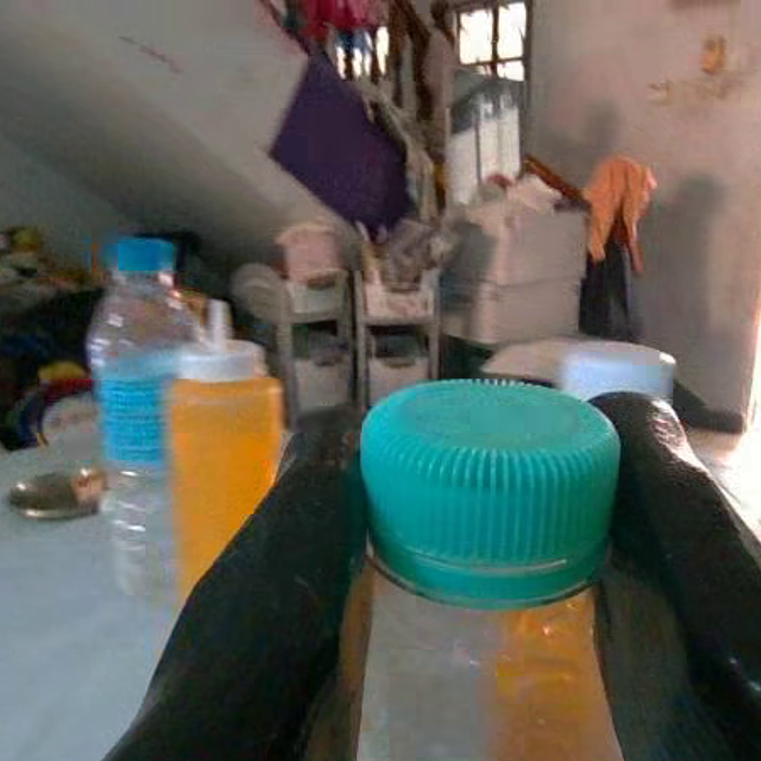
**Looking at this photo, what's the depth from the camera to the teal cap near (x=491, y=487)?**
The teal cap near (x=491, y=487) sits about 2.7in away.

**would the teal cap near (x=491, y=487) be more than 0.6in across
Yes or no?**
Yes.

